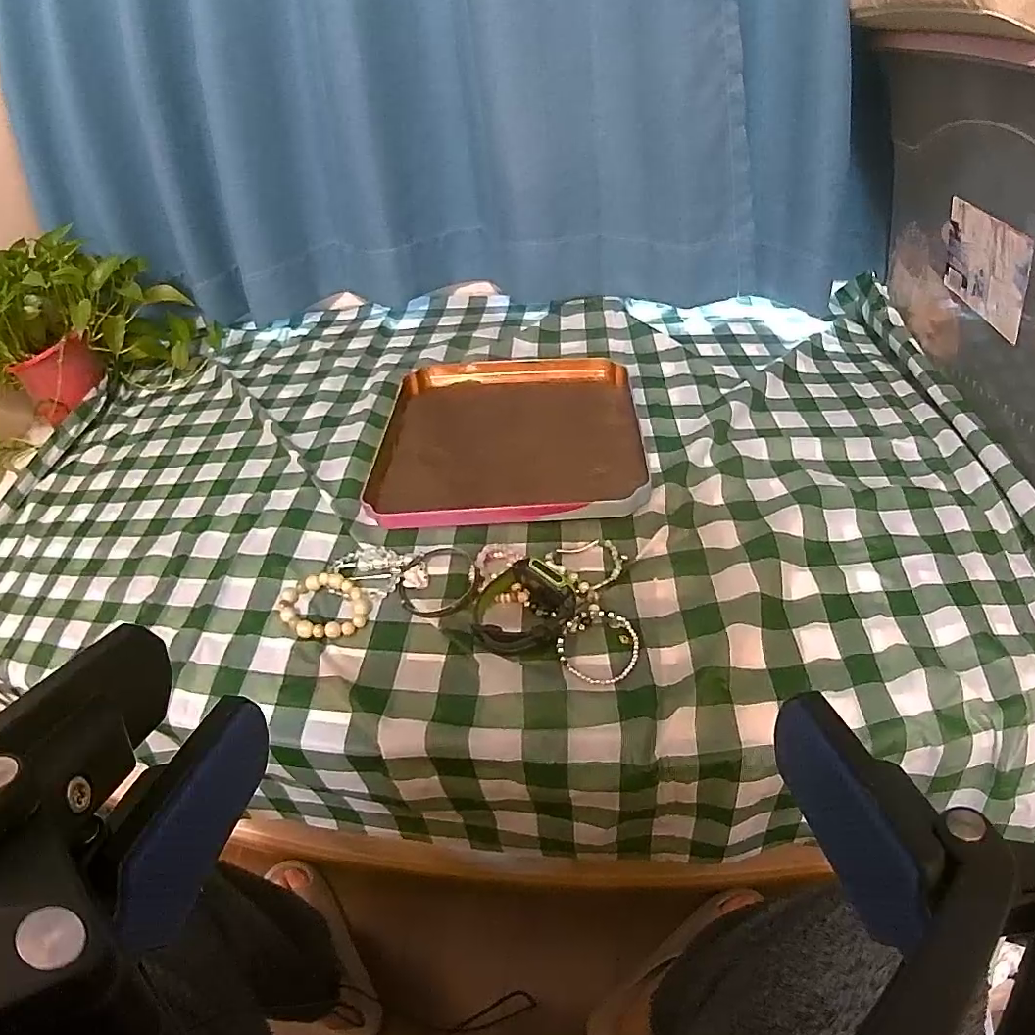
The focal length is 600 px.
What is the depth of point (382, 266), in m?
0.772
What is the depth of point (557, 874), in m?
0.665
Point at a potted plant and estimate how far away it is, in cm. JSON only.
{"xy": [53, 318], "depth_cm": 62.0}
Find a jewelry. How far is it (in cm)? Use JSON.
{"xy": [292, 601], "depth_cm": 44.7}
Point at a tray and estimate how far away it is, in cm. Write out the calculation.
Pixel: (488, 442)
Opposite edges: (378, 449), (640, 434)
Apparent span = √((640 − 378)² + (449 − 434)²) = 262 px
Actual span ≈ 25.6 cm
Depth = focal length × actual span ÷ apparent span = 600 × 25.6 ÷ 262 = 58.6 cm
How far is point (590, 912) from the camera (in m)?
0.674
